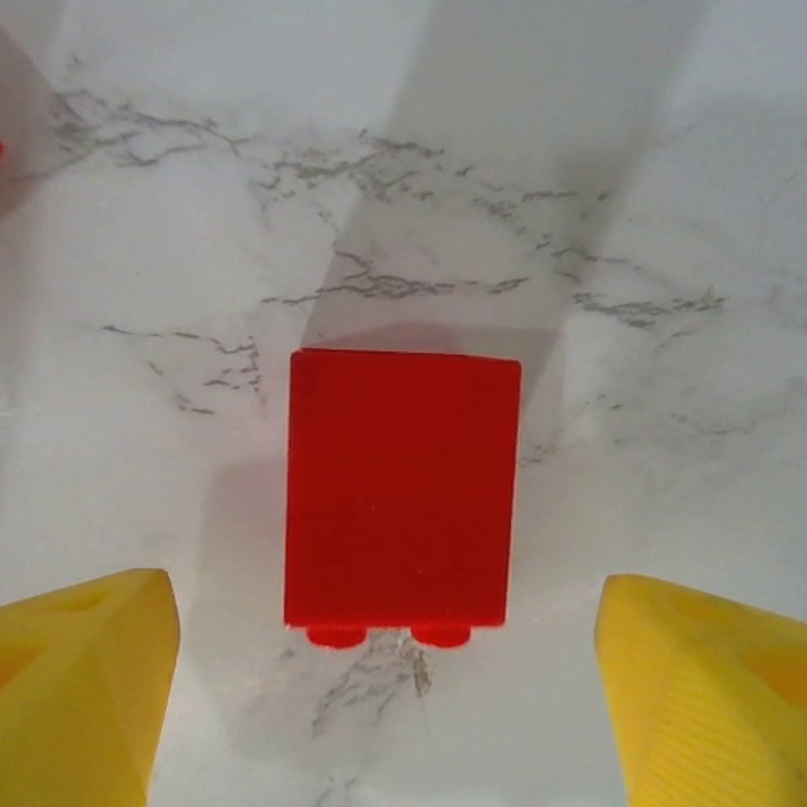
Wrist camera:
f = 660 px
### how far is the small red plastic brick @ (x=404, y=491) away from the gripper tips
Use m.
0.018 meters.

